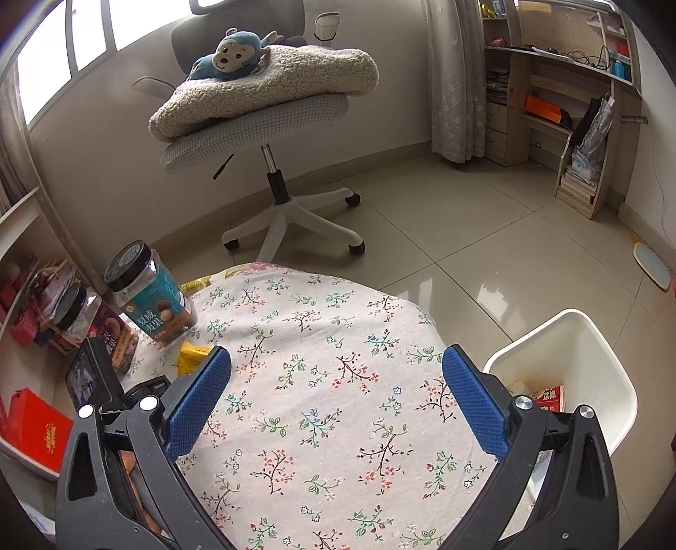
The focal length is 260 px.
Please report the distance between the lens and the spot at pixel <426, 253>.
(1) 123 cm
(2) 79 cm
2
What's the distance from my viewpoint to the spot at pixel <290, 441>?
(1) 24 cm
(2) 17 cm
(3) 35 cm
1
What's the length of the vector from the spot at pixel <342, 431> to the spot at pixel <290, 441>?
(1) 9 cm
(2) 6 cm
2
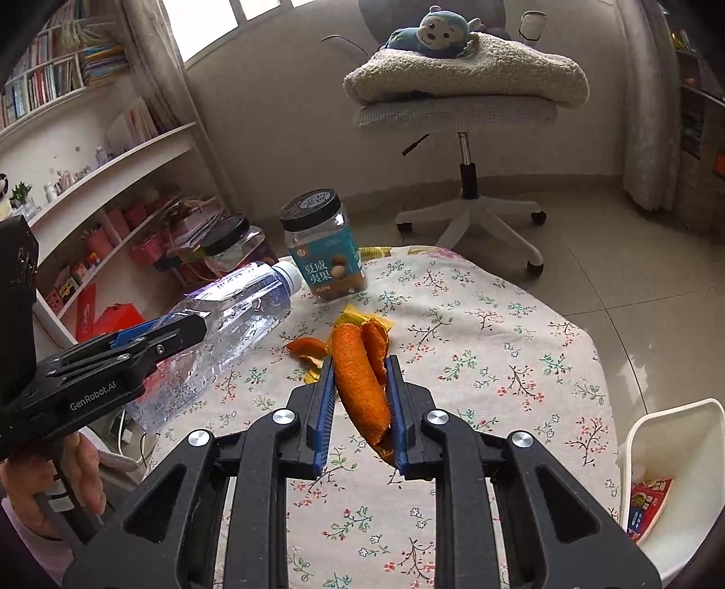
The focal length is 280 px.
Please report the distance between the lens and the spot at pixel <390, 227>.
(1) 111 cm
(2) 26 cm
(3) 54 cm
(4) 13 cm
1
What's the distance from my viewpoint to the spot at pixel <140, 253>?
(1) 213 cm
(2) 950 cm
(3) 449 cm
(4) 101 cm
4
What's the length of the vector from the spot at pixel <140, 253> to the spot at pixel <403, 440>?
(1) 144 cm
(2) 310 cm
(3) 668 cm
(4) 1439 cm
1
